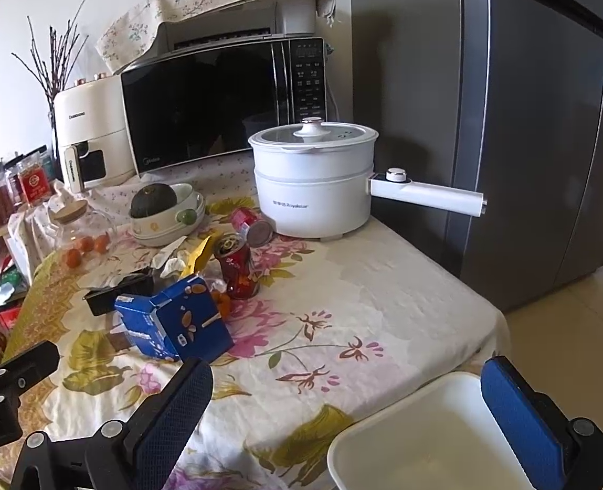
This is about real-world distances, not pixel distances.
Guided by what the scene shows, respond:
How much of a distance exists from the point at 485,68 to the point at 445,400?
0.498m

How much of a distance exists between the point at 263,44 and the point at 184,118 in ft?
0.726

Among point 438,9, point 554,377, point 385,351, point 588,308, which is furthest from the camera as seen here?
point 588,308

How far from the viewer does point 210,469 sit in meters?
0.257

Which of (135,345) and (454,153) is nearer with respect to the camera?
(135,345)

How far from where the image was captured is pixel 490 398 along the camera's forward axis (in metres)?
0.086

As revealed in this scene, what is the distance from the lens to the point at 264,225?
566 mm

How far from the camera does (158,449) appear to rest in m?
0.070

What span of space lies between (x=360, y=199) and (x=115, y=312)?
0.455 m

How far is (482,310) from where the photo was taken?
0.376 meters

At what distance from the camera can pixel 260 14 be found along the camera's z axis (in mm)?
583

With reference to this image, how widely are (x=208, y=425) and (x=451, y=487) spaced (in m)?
0.421

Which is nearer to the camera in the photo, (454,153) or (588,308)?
(454,153)

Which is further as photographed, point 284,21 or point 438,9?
point 284,21

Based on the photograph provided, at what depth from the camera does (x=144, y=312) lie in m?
0.317

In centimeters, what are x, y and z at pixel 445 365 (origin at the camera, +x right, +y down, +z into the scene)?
(16.5, 14.1, 33.1)

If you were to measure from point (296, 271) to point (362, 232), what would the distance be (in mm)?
159

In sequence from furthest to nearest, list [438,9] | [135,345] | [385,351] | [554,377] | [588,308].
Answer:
[588,308] > [554,377] > [438,9] > [135,345] > [385,351]

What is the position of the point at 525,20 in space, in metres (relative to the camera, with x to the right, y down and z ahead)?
(0.351, -0.392, 0.347)

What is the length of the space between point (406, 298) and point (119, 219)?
68.5 centimetres

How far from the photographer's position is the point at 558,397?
488 mm

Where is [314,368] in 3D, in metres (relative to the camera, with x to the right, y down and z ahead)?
(0.011, 0.134, 0.334)

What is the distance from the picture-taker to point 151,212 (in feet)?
1.917
